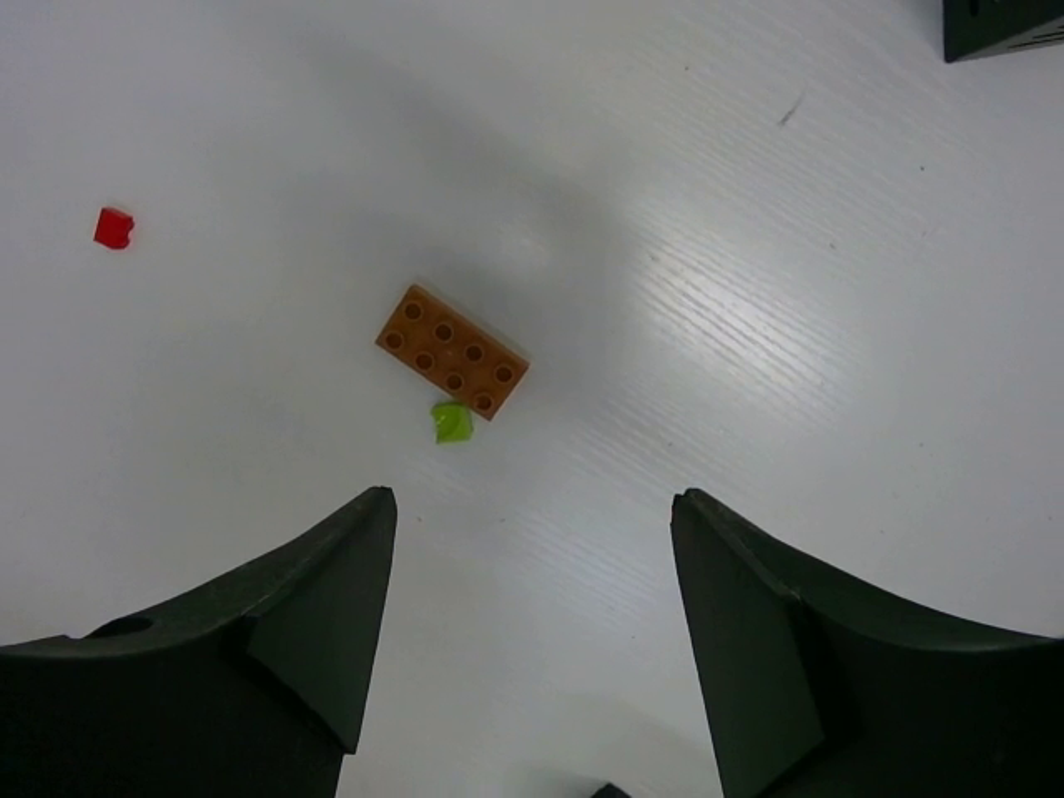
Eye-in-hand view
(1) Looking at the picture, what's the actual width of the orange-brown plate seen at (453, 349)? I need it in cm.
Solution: About 3.4 cm.
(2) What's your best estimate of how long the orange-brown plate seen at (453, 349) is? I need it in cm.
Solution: About 6.3 cm.
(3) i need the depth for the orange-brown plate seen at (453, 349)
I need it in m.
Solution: About 0.292 m.
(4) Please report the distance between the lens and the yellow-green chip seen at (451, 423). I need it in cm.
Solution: About 30.3 cm.
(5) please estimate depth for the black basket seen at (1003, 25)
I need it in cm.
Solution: About 22.6 cm.
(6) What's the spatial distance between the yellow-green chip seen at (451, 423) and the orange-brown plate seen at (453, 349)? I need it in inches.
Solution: About 1.4 in.
